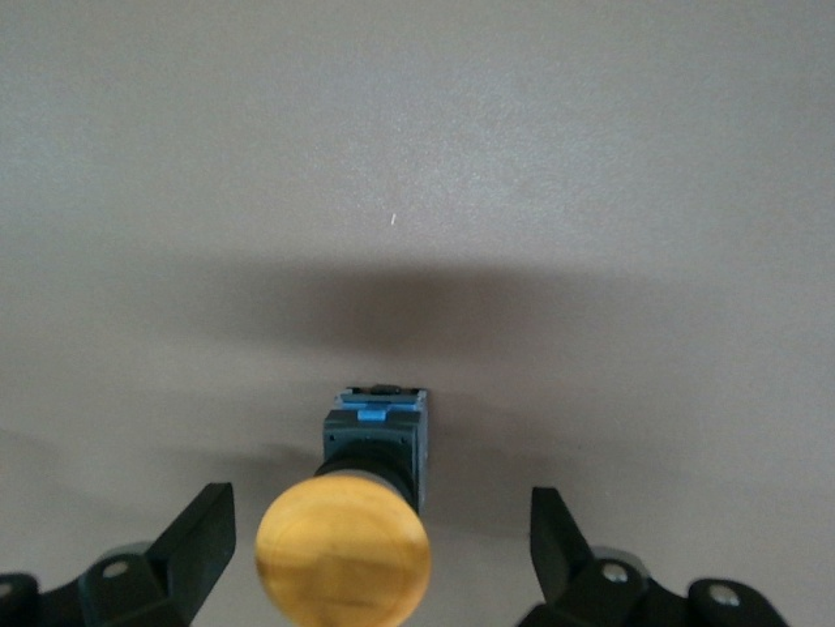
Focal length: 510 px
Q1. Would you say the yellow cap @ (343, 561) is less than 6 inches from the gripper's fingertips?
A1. yes

